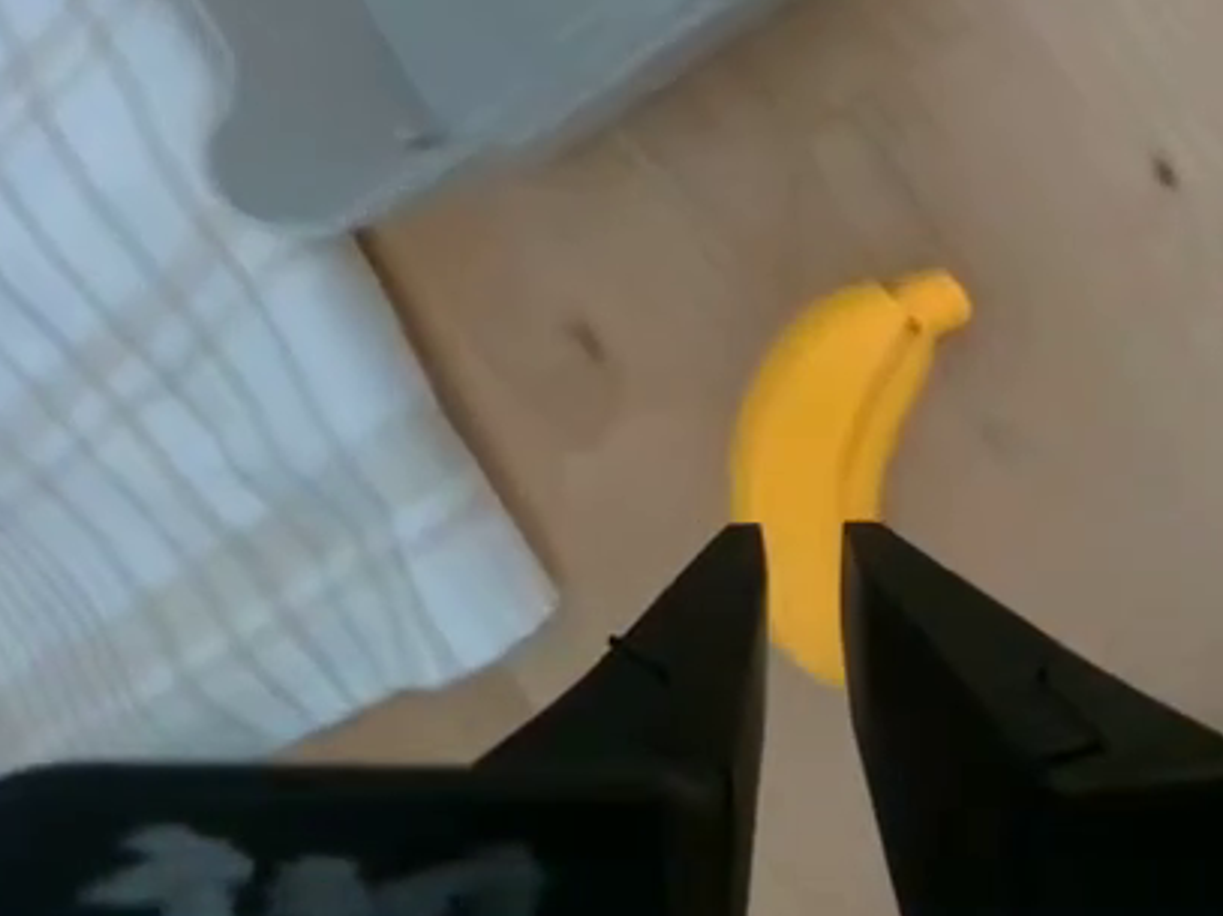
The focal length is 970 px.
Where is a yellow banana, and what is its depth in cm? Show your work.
Pixel: (836, 436)
Opposite edges: (738, 425), (888, 478)
Size in pixels = √((888 - 738)² + (478 - 425)²) = 159 px
Actual size ≈ 3.2 cm
Distance from the camera = focal length × actual size / size in pixels = 970 × 3.2 / 159 = 19.5 cm
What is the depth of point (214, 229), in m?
0.214
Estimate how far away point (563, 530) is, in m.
0.241
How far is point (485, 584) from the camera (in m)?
0.220
